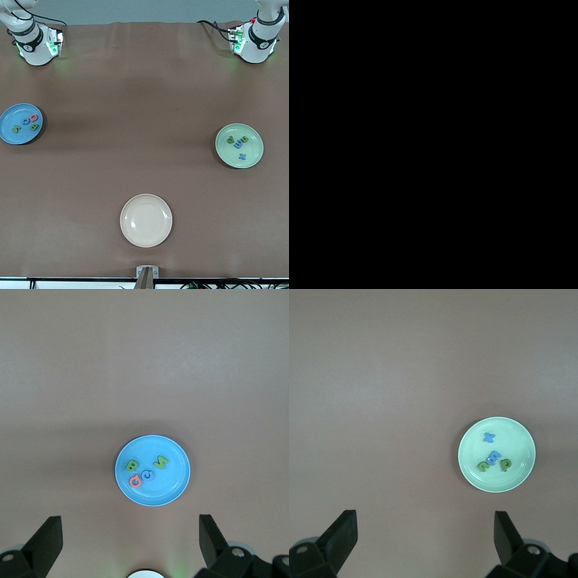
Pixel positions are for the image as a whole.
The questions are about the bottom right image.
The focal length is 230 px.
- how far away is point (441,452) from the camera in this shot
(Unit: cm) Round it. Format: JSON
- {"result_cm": 63}
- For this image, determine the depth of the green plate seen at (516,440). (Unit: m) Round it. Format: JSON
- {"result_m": 0.61}
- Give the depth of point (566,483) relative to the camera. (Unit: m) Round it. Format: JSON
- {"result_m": 0.62}
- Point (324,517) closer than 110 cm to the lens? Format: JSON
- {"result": true}
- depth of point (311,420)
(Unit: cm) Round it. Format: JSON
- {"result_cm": 64}
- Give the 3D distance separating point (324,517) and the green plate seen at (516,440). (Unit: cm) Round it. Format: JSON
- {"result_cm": 58}
